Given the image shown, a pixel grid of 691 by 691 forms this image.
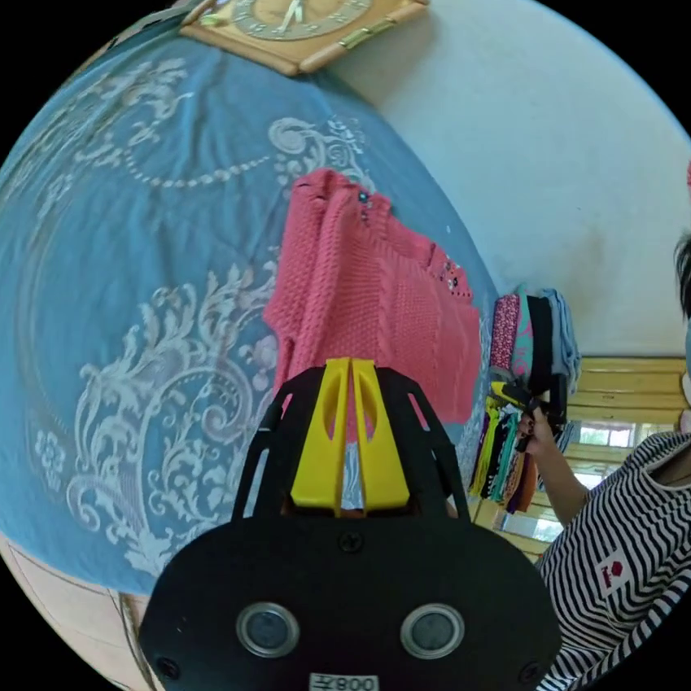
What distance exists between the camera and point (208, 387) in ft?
0.83

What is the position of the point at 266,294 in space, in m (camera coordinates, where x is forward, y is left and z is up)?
(0.313, 0.112, 0.075)

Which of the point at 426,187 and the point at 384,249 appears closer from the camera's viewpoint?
the point at 384,249

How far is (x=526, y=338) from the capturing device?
926 millimetres

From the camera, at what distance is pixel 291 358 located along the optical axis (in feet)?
1.00

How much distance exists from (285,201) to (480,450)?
1.21 m

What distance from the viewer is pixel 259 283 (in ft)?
1.00

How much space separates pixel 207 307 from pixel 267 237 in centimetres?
13.7

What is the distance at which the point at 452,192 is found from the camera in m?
0.74

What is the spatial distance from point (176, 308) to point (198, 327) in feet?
0.12

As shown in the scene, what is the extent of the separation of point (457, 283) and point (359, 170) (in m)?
0.44

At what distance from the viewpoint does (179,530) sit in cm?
18.9

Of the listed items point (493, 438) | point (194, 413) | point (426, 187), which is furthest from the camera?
point (493, 438)

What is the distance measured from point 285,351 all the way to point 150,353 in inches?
6.80

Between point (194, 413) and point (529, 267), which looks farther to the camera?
point (529, 267)

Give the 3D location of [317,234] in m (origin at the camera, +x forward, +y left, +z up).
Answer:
(0.302, 0.040, 0.156)

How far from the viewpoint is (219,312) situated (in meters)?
0.27

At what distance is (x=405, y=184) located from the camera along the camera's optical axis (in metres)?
0.56

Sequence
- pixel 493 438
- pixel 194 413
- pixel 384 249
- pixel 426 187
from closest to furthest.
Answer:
pixel 194 413
pixel 384 249
pixel 426 187
pixel 493 438

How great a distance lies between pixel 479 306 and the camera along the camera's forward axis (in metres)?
0.92

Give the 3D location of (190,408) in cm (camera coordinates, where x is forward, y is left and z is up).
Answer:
(23.4, 19.1, -7.3)

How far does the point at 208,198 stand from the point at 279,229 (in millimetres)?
118

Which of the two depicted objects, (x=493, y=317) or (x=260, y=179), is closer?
(x=260, y=179)
